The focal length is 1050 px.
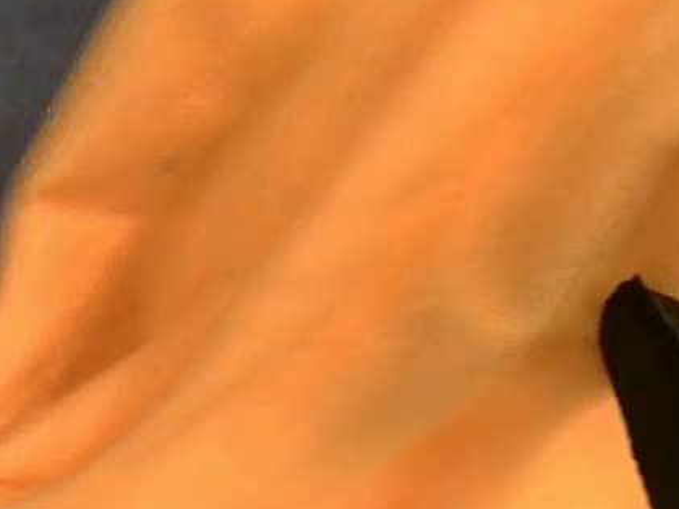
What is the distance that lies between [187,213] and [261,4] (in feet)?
0.092

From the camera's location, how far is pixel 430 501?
5.94 inches

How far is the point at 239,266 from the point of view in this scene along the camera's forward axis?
0.439 feet

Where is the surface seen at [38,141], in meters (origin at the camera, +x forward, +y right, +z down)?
(0.150, -0.045, -0.017)

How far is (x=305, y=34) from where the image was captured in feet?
0.438

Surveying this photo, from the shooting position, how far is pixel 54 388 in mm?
141

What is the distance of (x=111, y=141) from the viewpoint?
0.442 feet

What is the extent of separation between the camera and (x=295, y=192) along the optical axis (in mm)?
132

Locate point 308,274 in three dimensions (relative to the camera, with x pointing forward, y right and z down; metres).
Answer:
(0.127, -0.004, 0.002)

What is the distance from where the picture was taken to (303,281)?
12.7cm

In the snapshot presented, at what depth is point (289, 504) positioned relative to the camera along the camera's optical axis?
13.8cm

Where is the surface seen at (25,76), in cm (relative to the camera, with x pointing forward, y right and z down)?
(14.9, -4.6, -2.6)

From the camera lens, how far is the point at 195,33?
0.433 ft
